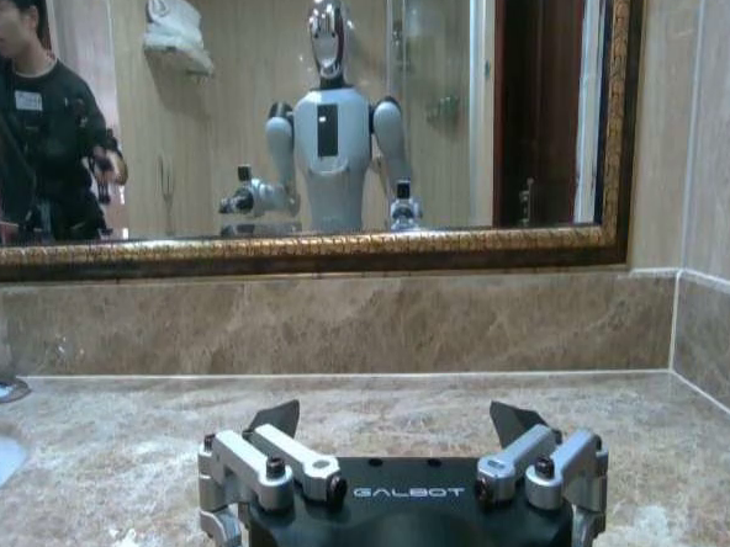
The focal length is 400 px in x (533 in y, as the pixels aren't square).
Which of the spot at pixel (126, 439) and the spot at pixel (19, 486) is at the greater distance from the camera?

spot at pixel (126, 439)

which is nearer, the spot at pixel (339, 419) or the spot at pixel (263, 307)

spot at pixel (339, 419)

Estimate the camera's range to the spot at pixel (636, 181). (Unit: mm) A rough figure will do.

597

